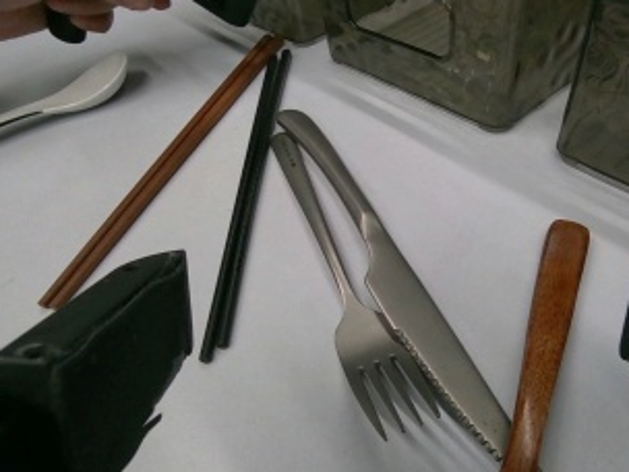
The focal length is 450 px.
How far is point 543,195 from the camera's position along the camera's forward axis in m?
0.20

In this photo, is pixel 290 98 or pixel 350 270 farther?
pixel 290 98

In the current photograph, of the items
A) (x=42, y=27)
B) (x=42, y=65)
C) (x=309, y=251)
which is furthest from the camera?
(x=42, y=65)

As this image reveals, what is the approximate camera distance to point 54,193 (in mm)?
276

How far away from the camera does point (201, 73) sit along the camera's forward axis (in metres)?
0.34

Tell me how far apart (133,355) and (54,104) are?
12.63 inches

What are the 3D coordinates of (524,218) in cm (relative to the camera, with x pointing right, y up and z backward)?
(9.3, 0.8, -18.9)

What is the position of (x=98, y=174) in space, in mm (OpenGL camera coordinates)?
(-127, 36, -280)

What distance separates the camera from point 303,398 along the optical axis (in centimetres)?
15.9

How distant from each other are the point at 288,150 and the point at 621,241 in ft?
0.55

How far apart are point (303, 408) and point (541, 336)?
0.281ft

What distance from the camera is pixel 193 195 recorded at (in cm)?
24.8

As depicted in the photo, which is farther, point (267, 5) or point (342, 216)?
point (267, 5)

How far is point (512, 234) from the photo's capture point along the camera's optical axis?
0.608 ft

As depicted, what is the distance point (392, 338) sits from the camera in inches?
6.39

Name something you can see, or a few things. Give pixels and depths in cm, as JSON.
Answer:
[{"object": "knife", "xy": [418, 303], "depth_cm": 16.9}, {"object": "wooden handle", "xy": [547, 326], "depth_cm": 14.9}, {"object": "steel fork", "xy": [361, 334], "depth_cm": 16.8}, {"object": "white ceramic spoon", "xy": [34, 106], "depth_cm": 33.8}]

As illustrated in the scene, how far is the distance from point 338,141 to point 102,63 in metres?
0.21

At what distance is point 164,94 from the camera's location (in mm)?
333
